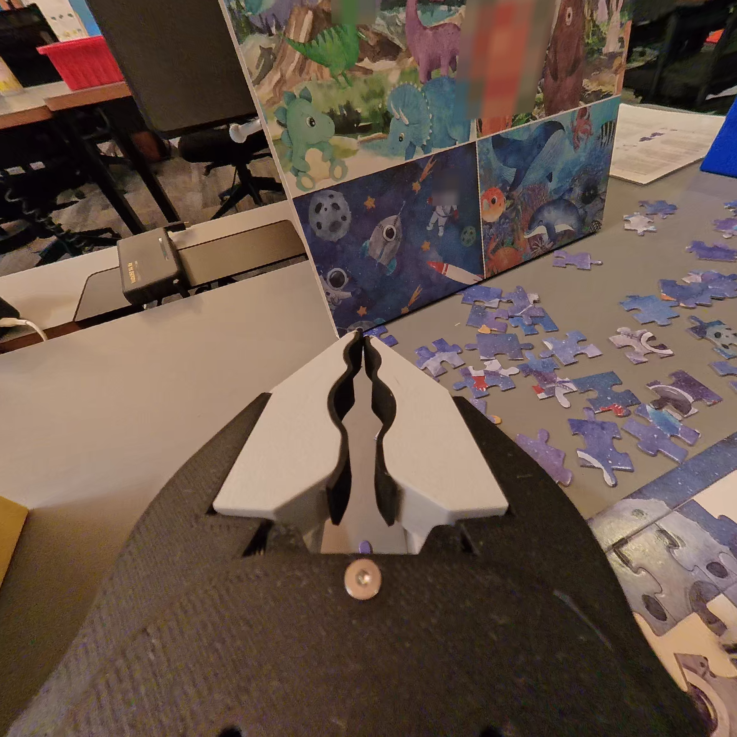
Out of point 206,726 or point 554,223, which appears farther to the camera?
point 554,223

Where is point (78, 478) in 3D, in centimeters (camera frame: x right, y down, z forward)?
(-19.4, 7.4, 20.7)

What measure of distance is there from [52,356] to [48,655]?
9.79 inches

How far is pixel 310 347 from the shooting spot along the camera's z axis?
0.262 m

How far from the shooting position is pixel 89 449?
220mm

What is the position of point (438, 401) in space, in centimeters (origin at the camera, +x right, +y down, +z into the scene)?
(2.1, 1.0, 9.4)

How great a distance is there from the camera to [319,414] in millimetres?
88

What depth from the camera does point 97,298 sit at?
343 millimetres

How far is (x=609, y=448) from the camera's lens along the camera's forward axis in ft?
0.600

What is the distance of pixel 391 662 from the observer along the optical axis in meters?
0.042

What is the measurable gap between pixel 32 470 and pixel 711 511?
41.2 centimetres

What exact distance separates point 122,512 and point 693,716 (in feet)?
0.811

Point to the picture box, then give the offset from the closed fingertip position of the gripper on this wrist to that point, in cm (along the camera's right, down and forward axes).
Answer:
(419, 159), offset (3.7, -13.7, 7.1)

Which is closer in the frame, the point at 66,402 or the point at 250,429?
the point at 250,429

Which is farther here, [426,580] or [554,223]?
[554,223]

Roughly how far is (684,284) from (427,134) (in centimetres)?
24.9

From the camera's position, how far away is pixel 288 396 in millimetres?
95

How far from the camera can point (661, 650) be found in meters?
0.129
